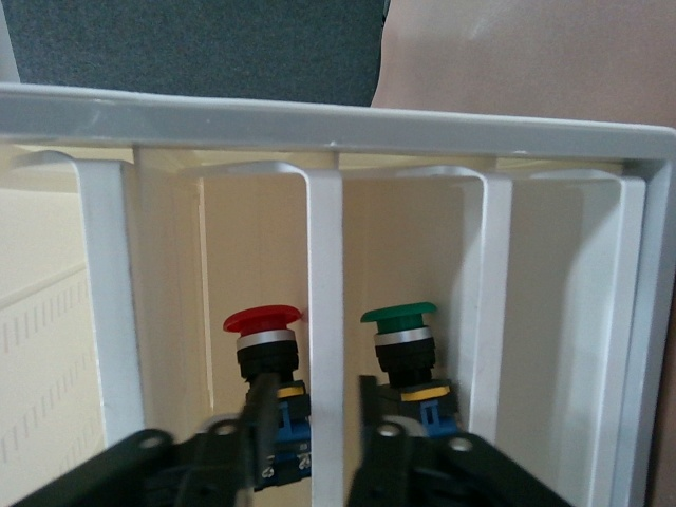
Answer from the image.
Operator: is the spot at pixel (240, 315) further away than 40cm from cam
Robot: No
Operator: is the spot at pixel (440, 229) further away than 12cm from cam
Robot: Yes
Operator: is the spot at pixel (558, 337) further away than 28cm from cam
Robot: No
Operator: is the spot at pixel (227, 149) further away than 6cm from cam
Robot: Yes
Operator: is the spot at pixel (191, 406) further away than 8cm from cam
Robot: Yes
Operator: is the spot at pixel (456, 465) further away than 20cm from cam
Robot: No
